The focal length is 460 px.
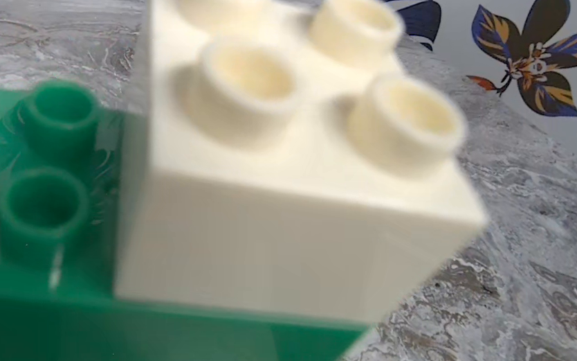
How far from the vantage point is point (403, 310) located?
0.258m

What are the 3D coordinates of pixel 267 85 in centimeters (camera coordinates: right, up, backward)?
(-0.2, 0.8, -4.3)

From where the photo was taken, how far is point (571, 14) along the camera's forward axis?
525 mm

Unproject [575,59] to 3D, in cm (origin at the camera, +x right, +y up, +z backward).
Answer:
(26.7, 10.8, -53.3)

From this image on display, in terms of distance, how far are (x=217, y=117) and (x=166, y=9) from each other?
17mm

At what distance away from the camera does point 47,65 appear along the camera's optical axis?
0.865ft

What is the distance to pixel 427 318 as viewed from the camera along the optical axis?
0.262 metres

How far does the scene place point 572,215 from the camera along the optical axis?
15.86 inches

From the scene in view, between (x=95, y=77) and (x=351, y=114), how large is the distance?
269 mm

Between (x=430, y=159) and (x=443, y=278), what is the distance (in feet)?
0.855

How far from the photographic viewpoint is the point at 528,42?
1.813 feet

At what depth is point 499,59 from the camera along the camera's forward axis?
0.573 m

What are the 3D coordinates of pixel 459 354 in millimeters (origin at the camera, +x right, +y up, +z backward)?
(80, -81, -255)

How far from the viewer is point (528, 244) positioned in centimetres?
35.1

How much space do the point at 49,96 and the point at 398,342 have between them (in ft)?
0.725

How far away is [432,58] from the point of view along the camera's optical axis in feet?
1.707
